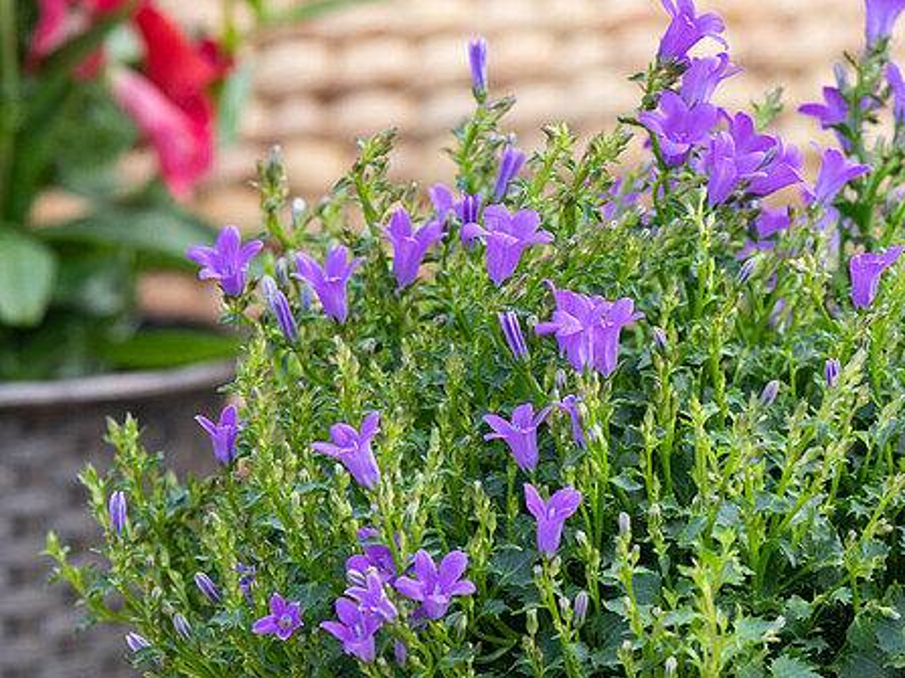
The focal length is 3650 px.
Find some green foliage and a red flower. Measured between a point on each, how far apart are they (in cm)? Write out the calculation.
Green foliage: pixel (735, 509), depth: about 58.7 cm
Red flower: pixel (169, 130), depth: about 83.0 cm
Difference in the image plane: about 15.8 cm
Depth difference = 83.0 - 58.7 = 24.3 cm
Distance = sqrt(difference in the image plane^2 + depth difference^2) = sqrt(15.8^2 + 24.3^2) = 29.0 cm
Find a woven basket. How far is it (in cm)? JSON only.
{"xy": [561, 59], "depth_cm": 94.9}
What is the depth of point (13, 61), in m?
0.80
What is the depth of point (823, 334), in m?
0.62
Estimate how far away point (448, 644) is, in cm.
58.8
